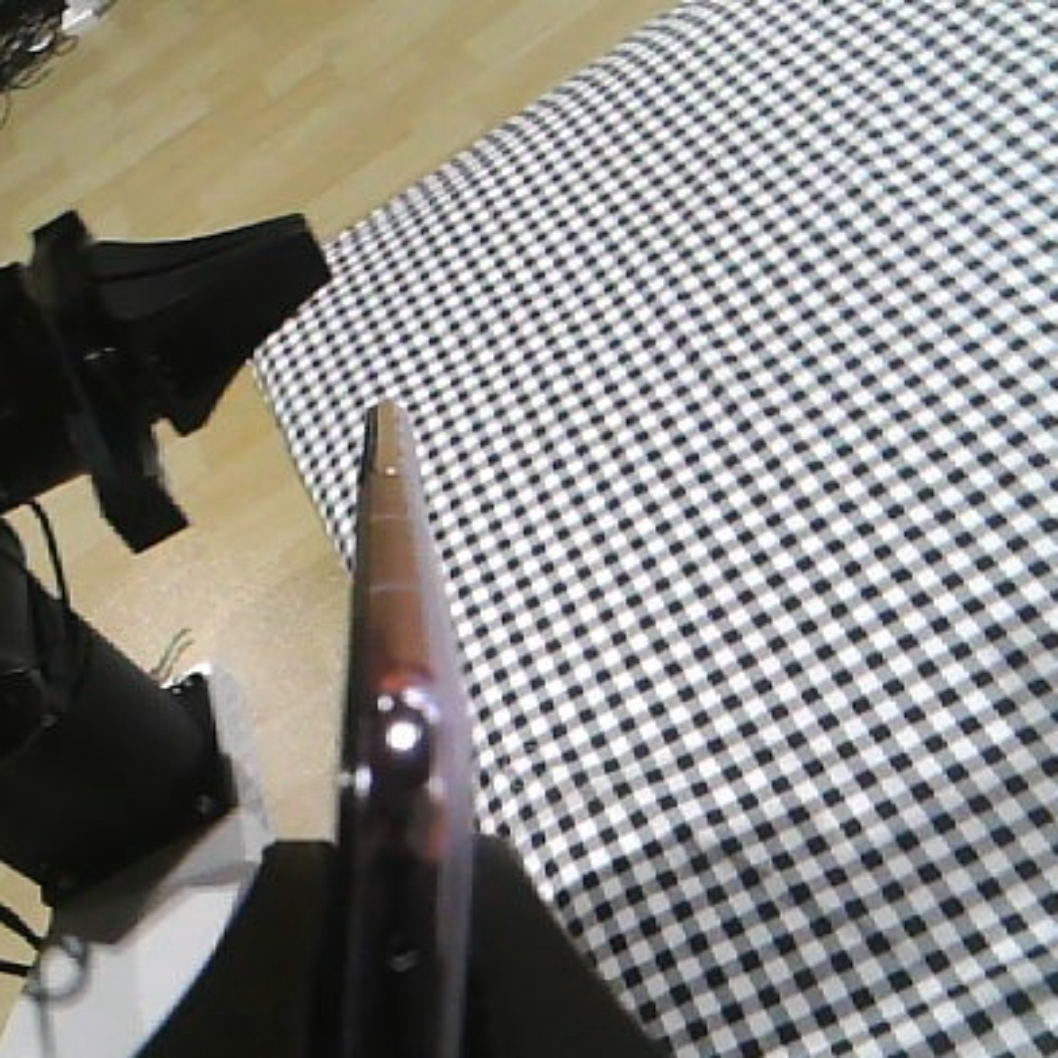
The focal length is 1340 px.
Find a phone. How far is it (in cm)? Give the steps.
Location: (406, 802)
Opposite edges: (337, 847), (469, 852)
Apparent span = sqrt((469 - 337)^2 + (852 - 847)^2) = 132 px
True span: about 1.0 cm
Depth = focal length * true span / apparent span = 1340 * 1.0 / 132 = 10.2 cm
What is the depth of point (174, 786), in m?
0.58
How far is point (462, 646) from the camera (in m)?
0.89
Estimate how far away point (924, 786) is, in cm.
72.2
